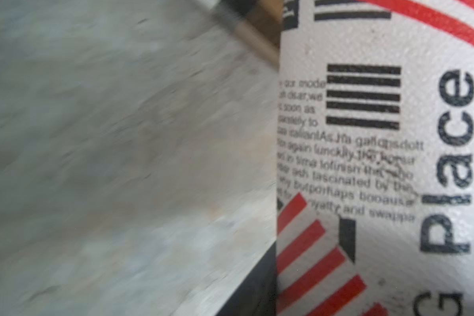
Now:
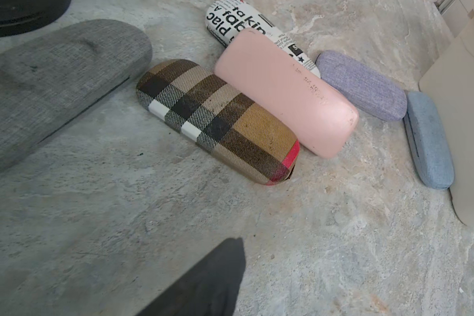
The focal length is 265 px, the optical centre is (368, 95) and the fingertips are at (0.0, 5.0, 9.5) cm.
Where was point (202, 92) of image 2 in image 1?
out of view
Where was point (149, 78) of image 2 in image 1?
out of view
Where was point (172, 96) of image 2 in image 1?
out of view
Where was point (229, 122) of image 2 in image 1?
out of view
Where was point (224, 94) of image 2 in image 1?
out of view
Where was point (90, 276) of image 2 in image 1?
[95, 165]
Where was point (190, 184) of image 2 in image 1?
[210, 70]
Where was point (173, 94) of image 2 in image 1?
out of view
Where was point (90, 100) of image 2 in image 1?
out of view
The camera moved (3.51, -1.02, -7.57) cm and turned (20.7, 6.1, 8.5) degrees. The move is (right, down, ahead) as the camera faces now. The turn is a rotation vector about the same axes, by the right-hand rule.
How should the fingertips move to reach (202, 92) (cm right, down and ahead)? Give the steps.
Same point in image 1: out of view, so can't triangulate
Estimated depth ≈ 25.5 cm
Right of the camera = (x − centre x) × depth / focal length = (202 − 368) × 25.5 / 265 = -16.0 cm
Down from the camera = (y − centre y) × depth / focal length = (92 − 95) × 25.5 / 265 = -0.3 cm
Offset = (right, down, depth) − fingertips = (-16.0, -0.3, 25.5) − (0.0, 5.0, 9.5) = (-16.0, -5.3, 16.0) cm
If I closed now, would that point be between the fingertips? no
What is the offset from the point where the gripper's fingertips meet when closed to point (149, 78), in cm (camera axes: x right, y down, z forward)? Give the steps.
Same point in image 1: out of view, so can't triangulate
Estimated depth ≈ 24.4 cm
Right of the camera = (x − centre x) × depth / focal length = (149 − 368) × 24.4 / 265 = -20.2 cm
Down from the camera = (y − centre y) × depth / focal length = (78 − 95) × 24.4 / 265 = -1.6 cm
Offset = (right, down, depth) − fingertips = (-20.2, -1.6, 24.4) − (0.0, 5.0, 9.5) = (-20.2, -6.6, 14.9) cm
If I closed now, would that point be between the fingertips? no
